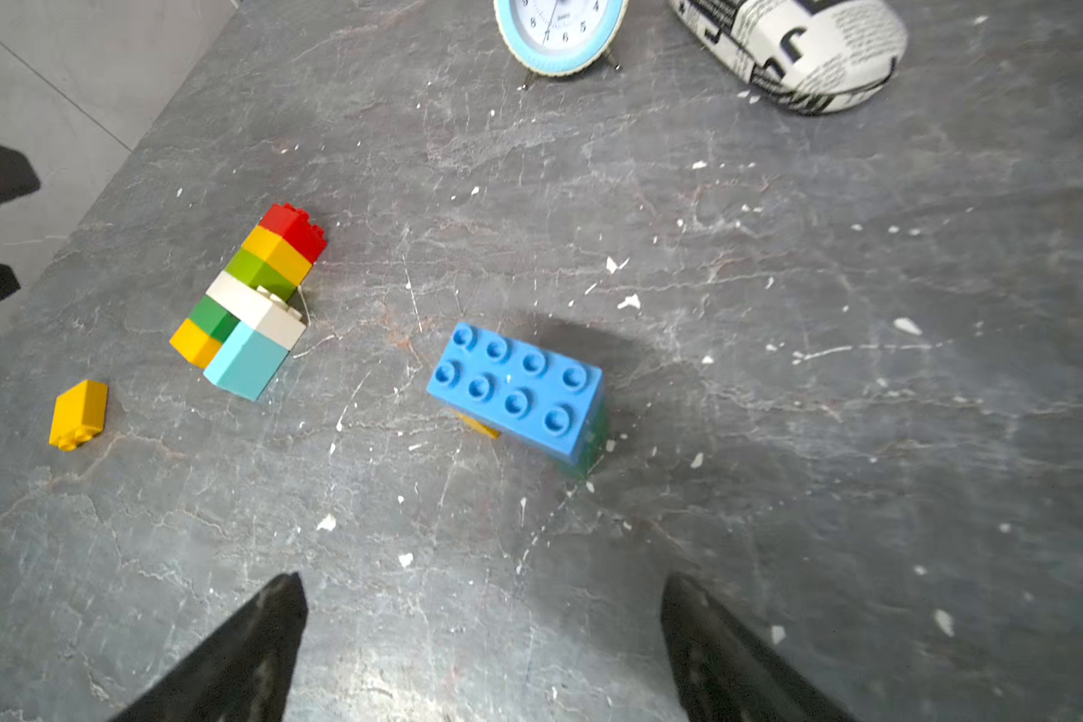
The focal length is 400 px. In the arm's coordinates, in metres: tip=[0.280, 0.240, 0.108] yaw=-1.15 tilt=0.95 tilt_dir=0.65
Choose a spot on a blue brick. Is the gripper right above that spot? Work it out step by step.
Blue brick: at (517, 391)
Where the gripper would land: (554, 583)
Gap right in the image ≈ -0.001 m
Gap up in the image ≈ 0.060 m
Image right, in the arm's axes = (cos(yaw), sin(yaw)) = (cos(-1.15), sin(-1.15)) = (0.408, -0.913)
Image up, in the arm's axes = (-sin(yaw), cos(yaw)) = (0.913, 0.408)
Move = gap right × image right + gap up × image up = -0.001 × (0.408, -0.913) + 0.060 × (0.913, 0.408) = (0.054, 0.025) m
Target = tip + move = (0.280, 0.240) + (0.054, 0.025) = (0.334, 0.265) m
Length of the move = √(0.054² + 0.025²) = 0.060 m
Lined up (within 0.02 m)? 0.060 ≥ 0.02, so no
